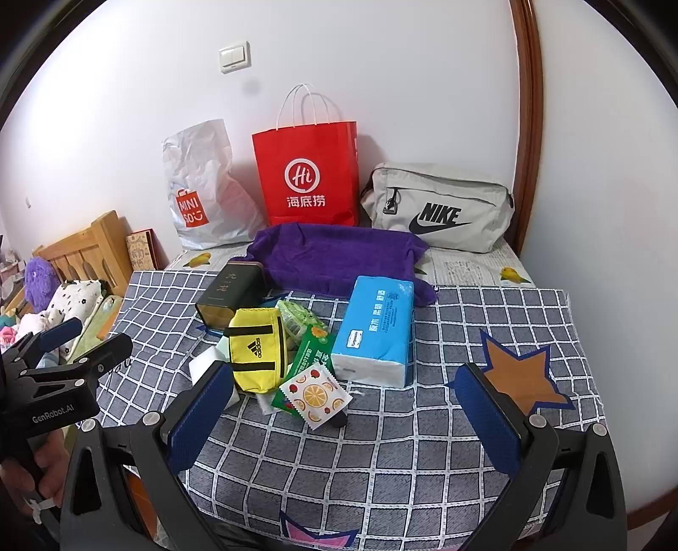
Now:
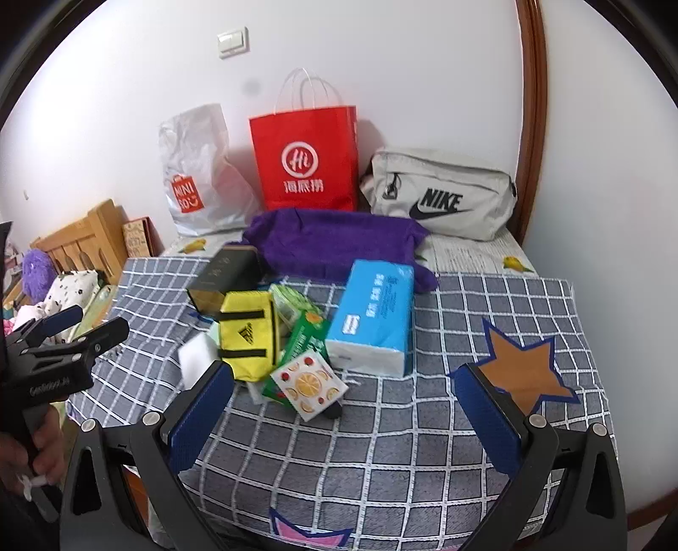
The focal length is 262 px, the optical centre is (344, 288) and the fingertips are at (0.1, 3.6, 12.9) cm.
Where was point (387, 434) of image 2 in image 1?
[389, 441]
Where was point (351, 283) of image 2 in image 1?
[353, 298]
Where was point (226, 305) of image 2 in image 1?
[235, 321]
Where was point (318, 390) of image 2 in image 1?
[324, 400]
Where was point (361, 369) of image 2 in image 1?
[365, 381]
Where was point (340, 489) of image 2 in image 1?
[346, 493]
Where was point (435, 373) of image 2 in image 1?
[435, 383]
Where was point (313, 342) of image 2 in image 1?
[319, 356]
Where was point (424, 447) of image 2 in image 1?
[425, 453]
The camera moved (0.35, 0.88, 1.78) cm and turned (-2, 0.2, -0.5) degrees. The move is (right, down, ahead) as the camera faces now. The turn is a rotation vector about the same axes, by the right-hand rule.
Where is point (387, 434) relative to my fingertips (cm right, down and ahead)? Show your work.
Match in image 1: (389, 441)
Lens distortion: too large to triangulate
Depth by eye: about 23.2 cm
Right of the camera: about 4.3 cm
Down from the camera: about 14.7 cm
From the fingertips = (right, down, depth) - fingertips = (4.3, 14.7, 23.2) - (0.1, 3.6, 12.9) = (4.2, 11.1, 10.3) cm
Between the fingers? no
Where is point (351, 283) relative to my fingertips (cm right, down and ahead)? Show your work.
Match in image 1: (353, 298)
Lens distortion: small
Corrected for the turn = (353, 298) rotated by (2, -0.2, 0.5) degrees = (352, 289)
Shift in y = 289 - 283 = 6 px, too small to triangulate
Depth by eye: about 34.9 cm
Right of the camera = (x - centre x) * depth / focal length = (351 - 344) * 34.9 / 262 = 0.9 cm
Down from the camera = (y - centre y) * depth / focal length = (283 - 288) * 34.9 / 262 = -0.7 cm
From the fingertips = (right, down, depth) - fingertips = (0.9, -0.7, 34.9) - (0.1, 3.6, 12.9) = (0.8, -4.3, 22.0) cm
Between the fingers? no
